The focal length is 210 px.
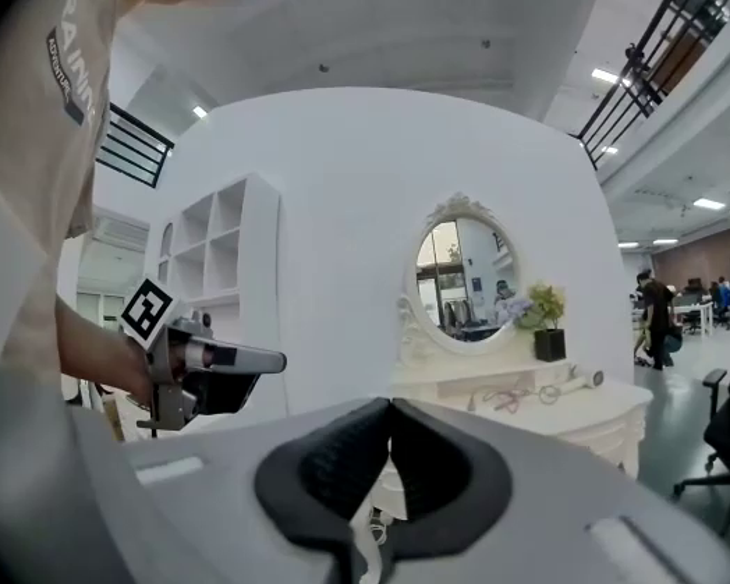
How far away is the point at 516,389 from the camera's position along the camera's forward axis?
660mm

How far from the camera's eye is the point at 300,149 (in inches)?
48.91

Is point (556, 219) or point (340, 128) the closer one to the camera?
point (556, 219)

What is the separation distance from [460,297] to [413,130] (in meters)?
1.006

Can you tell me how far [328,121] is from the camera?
1.219 m

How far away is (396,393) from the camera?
779mm

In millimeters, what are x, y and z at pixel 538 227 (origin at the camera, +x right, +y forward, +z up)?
(812, 779, 310)

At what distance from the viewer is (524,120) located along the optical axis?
0.868m

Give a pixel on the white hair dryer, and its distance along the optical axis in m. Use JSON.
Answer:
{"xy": [574, 381], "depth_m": 0.499}

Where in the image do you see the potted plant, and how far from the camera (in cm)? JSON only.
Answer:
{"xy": [546, 322], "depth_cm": 67.0}

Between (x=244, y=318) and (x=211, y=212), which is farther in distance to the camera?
(x=211, y=212)

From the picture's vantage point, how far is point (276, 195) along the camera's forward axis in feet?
4.019

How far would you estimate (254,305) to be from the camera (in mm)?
998

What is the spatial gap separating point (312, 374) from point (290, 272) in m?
0.559

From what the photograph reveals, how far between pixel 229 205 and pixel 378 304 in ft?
3.662

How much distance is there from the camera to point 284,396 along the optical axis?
1.083 metres

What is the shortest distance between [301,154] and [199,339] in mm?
1432

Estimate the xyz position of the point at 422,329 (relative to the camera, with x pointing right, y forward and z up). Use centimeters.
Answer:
(24.7, 87.3, -16.3)

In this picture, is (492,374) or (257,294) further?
(257,294)
